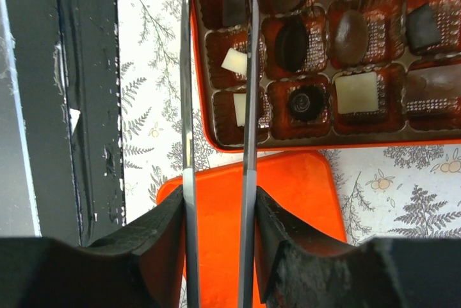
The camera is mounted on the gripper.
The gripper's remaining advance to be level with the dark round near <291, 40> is 0.111 m.
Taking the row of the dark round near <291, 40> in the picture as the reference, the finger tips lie below it.
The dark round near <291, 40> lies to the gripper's right.
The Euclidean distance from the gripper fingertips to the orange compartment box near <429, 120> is 0.144 m.
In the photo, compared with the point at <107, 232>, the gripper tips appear higher.
